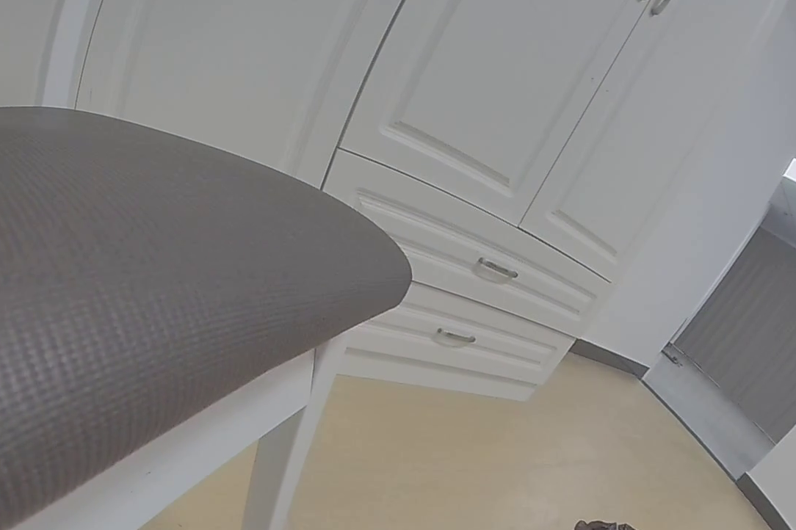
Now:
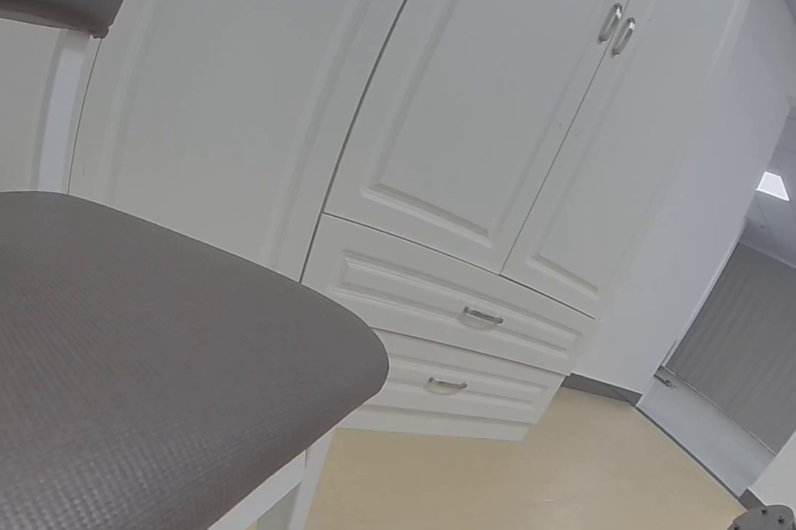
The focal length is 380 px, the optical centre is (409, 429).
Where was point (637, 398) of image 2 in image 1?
[643, 371]
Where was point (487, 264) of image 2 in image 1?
[506, 215]
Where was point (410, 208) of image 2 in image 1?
[431, 150]
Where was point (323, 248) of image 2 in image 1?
[337, 184]
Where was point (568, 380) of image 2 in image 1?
[577, 345]
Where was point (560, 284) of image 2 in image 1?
[579, 243]
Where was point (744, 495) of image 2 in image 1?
[742, 479]
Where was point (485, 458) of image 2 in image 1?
[489, 416]
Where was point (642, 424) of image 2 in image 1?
[647, 398]
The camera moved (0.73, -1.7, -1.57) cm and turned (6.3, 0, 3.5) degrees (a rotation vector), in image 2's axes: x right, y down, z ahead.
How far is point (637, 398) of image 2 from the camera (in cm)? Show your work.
Same point in image 1: (643, 371)
Lens distortion: too large to triangulate
Depth by eye ≈ 241.5 cm
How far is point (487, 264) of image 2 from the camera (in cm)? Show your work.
Same point in image 1: (506, 215)
Lens distortion: too large to triangulate
Depth by eye ≈ 74.4 cm
